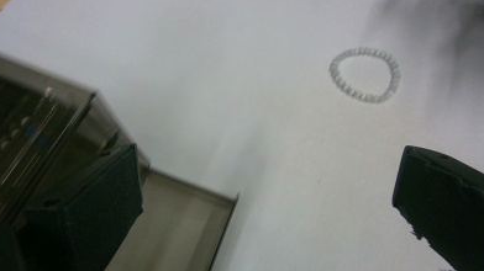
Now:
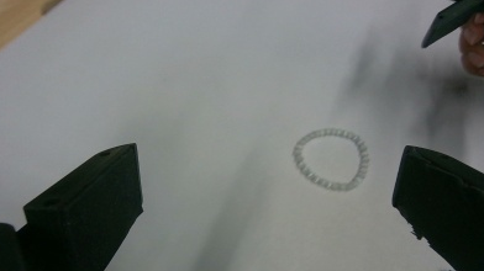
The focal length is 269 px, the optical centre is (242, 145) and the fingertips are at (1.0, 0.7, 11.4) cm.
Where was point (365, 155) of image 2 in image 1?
[396, 71]
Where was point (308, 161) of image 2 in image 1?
[343, 76]
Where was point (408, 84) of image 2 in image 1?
[437, 10]
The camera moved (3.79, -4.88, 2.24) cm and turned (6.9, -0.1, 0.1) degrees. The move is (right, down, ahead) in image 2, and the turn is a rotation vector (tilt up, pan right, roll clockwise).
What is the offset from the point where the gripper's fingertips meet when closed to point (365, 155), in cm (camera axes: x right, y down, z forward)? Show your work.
Match in image 1: (396, 71)
Lens distortion: small
Without the rotation = (396, 71) rotated by (-6.9, 0.1, -0.1) degrees = (393, 105)
Parallax in y = 105 − 155 = -50 px
Pixels from centre = 105 − 145 = -40 px
Depth = (focal length × move down − pixels from centre × move ahead) / parallax = (269 × (-4.88) − (-40) × 2.24) / (-50) = (-1312.72 − (-89.6)) / (-50) = -1223.12 / (-50) = 24.5 cm
Right of the camera = (x − centre x) × depth / focal length = (365 − 242) × 24.5 / 269 = 11.2 cm
Down from the camera = (y − centre y) × depth / focal length = (155 − 145) × 24.5 / 269 = 0.9 cm
Offset = (right, down, depth) − fingertips = (11.2, 0.9, 24.5) − (1.0, 0.7, 11.4) = (10.2, 0.2, 13.1) cm
Would closing now pinch that exact spot? no
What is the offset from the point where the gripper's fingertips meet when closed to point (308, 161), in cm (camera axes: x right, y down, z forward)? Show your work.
Match in image 1: (343, 76)
Lens distortion: small
Without the rotation = (343, 76) rotated by (-6.9, 0.1, -0.1) degrees = (341, 109)
Parallax in y = 109 − 161 = -52 px
Pixels from centre = 109 − 145 = -36 px
Depth = (focal length × move down − pixels from centre × move ahead) / parallax = (269 × (-4.88) − (-36) × 2.24) / (-52) = (-1312.72 − (-80.64)) / (-52) = -1232.08 / (-52) = 23.7 cm
Right of the camera = (x − centre x) × depth / focal length = (308 − 242) × 23.7 / 269 = 5.8 cm
Down from the camera = (y − centre y) × depth / focal length = (161 − 145) × 23.7 / 269 = 1.4 cm
Offset = (right, down, depth) − fingertips = (5.8, 1.4, 23.7) − (1.0, 0.7, 11.4) = (4.8, 0.7, 12.3) cm
Would closing now pinch that exact spot? no
